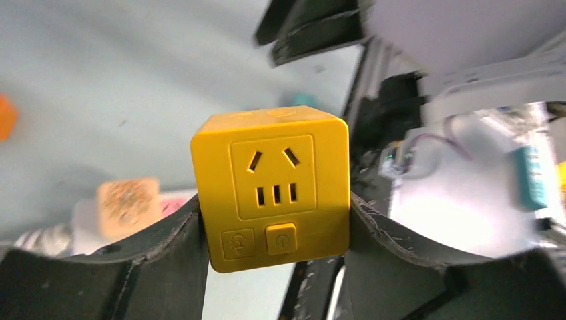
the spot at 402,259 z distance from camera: 2.7 inches
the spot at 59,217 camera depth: 13.3 inches
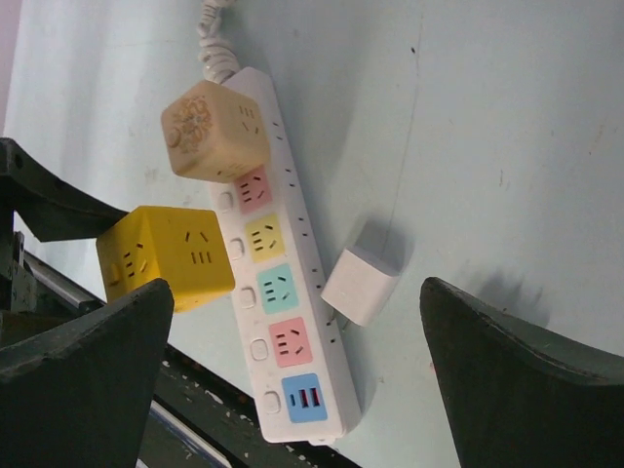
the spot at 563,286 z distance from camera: 10.0 inches
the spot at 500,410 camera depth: 3.6 inches
